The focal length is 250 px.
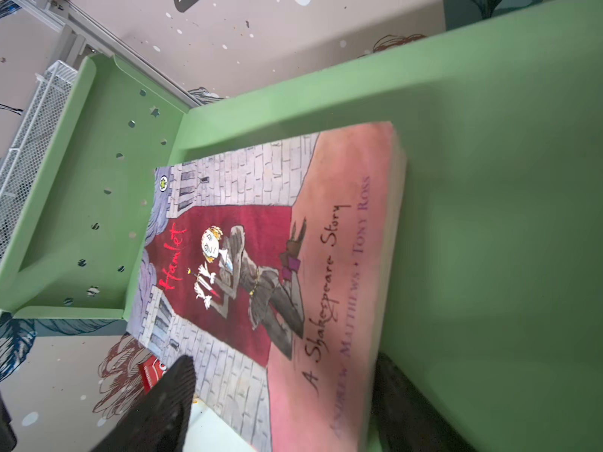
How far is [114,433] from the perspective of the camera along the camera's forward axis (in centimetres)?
5.9

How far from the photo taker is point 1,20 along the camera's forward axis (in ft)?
1.212

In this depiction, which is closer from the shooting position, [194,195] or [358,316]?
[358,316]

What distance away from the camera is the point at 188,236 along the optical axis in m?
0.172

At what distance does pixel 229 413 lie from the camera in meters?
0.123

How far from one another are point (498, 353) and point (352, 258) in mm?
54

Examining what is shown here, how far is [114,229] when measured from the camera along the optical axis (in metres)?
0.215

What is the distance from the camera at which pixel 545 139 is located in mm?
96

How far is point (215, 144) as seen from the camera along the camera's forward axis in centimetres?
21.1

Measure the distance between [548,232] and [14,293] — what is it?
29.7cm

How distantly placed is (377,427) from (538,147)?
108 millimetres

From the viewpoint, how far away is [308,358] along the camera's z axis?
104 millimetres

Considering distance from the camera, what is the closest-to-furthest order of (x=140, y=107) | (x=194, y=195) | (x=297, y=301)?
(x=297, y=301) → (x=194, y=195) → (x=140, y=107)

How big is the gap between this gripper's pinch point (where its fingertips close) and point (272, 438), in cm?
3.8

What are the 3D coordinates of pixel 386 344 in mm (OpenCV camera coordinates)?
(34, 45, 107)

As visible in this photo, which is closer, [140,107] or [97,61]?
[97,61]

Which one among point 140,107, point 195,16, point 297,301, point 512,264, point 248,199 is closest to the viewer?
point 512,264

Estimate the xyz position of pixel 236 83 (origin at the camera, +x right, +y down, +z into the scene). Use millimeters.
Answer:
(-138, -277, 518)

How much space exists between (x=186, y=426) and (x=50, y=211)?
0.191 meters

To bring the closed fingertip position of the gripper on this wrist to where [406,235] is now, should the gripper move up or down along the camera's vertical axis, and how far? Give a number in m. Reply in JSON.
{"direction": "up", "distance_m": 0.045}

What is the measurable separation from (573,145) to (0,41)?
68.9 centimetres

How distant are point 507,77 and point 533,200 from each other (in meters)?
0.048

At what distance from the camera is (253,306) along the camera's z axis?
12.7 cm

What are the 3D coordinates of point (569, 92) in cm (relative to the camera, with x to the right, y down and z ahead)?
(9.3, -4.4, 9.5)

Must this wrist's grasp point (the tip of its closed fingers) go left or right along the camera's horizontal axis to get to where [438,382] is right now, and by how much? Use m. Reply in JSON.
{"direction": "right", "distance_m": 0.056}

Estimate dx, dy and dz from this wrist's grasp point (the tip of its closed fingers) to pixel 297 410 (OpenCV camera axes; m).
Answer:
(0.006, 0.021, 0.009)
